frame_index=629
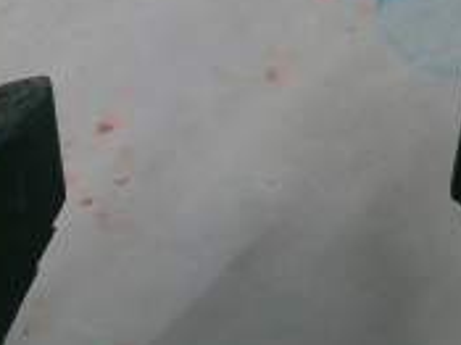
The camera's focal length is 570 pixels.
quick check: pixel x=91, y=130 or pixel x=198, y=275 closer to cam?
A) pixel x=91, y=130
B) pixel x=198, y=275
B)
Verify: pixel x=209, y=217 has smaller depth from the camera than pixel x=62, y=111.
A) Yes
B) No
A)
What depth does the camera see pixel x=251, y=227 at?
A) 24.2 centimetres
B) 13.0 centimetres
B)
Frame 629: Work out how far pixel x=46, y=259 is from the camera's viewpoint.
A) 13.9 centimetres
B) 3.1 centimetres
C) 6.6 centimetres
A)
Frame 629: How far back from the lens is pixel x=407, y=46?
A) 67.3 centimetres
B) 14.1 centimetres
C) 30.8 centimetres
B)
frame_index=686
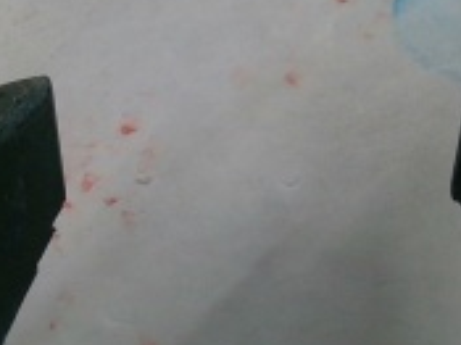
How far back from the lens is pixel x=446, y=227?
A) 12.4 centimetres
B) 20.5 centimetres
A)
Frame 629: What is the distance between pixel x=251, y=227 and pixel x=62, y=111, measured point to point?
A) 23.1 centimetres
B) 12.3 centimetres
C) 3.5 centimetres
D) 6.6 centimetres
D)
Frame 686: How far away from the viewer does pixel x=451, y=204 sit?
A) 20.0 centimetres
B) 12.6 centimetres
B)
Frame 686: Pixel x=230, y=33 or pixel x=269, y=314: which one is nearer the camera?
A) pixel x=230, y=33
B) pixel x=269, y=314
B)
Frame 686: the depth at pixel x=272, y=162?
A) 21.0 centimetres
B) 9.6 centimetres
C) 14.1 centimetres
C)
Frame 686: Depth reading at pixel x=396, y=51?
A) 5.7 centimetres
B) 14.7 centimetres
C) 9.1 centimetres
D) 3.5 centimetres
B)
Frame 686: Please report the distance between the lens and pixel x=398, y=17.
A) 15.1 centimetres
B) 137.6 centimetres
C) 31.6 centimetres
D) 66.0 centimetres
A)
